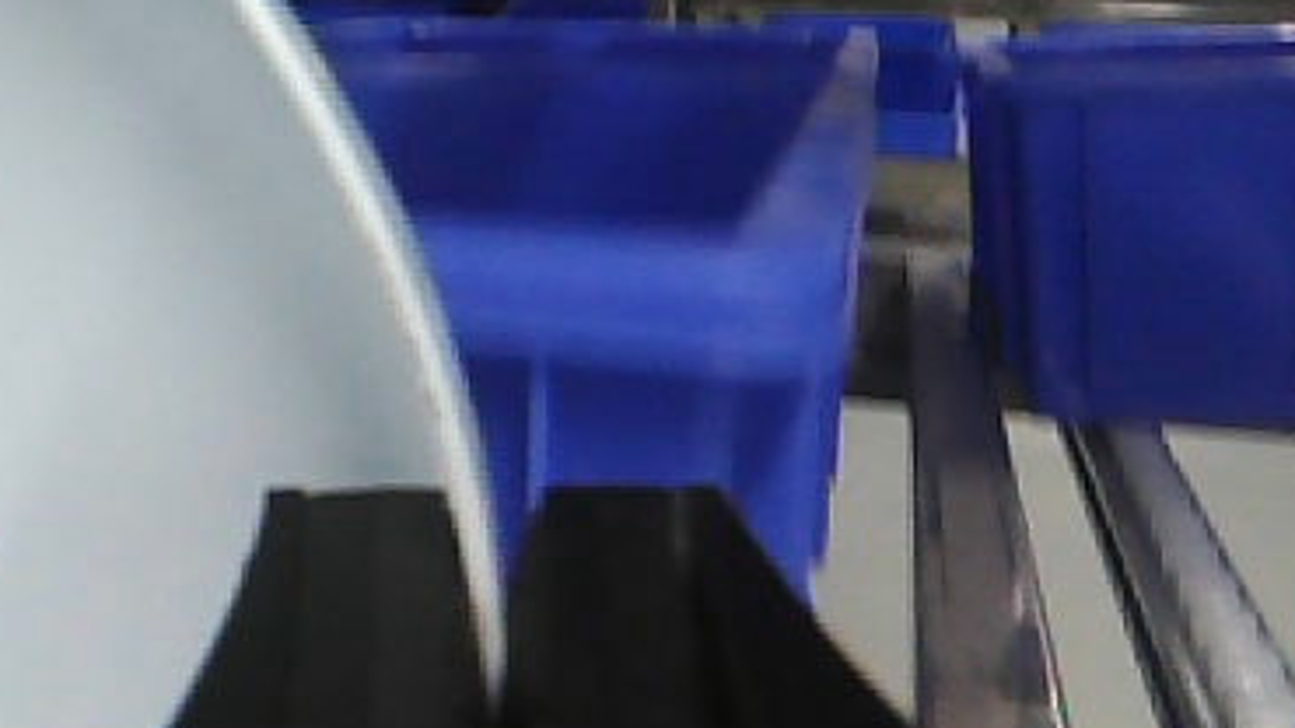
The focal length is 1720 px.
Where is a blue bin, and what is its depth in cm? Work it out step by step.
Pixel: (1237, 225)
Endpoints: (1282, 33), (1293, 425)
Span in pixels = √((1293 − 1282)² + (425 − 33)²) = 392 px
Actual span ≈ 18.6 cm
Distance = focal length × actual span ÷ span in pixels = 1720 × 18.6 ÷ 392 = 81.6 cm
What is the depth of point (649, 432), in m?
0.29
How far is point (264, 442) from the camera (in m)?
0.15
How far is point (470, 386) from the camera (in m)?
0.35
